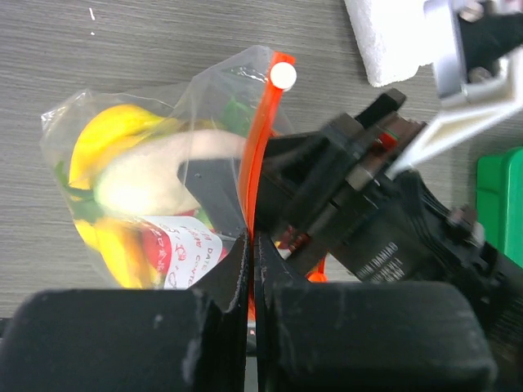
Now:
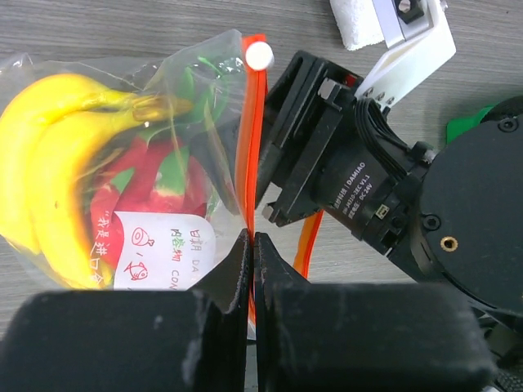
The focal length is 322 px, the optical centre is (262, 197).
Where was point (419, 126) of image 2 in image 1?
[447, 161]
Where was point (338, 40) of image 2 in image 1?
[364, 77]
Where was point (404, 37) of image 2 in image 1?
moved
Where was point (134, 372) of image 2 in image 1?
on the gripper
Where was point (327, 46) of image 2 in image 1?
[353, 82]
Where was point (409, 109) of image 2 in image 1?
hidden
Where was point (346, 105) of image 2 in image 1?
moved
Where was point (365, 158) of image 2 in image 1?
moved
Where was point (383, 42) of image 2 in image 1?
[411, 79]
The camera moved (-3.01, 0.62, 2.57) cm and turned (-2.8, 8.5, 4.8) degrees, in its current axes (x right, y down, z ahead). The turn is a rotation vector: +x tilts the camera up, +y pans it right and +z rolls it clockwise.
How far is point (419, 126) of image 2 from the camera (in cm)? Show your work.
Same point in image 1: (447, 161)
Lens distortion: small
Corrected for the turn = (447, 161) rotated by (2.8, -8.5, -4.8) degrees = (385, 135)
Disparity in x = 385 - 419 = -34 px
Pixels from centre = 385 - 262 = 123 px
Depth = (focal length * move right - pixels from centre * move ahead) / disparity = (322 * (-3.01) - 123 * 2.57) / (-34) = (-969.22 - 316.11) / (-34) = -1285.33 / (-34) = 37.8 cm
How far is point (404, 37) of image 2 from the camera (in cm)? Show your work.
Same point in image 1: it moved, so can't triangulate
Depth by eye ≈ 15.4 cm
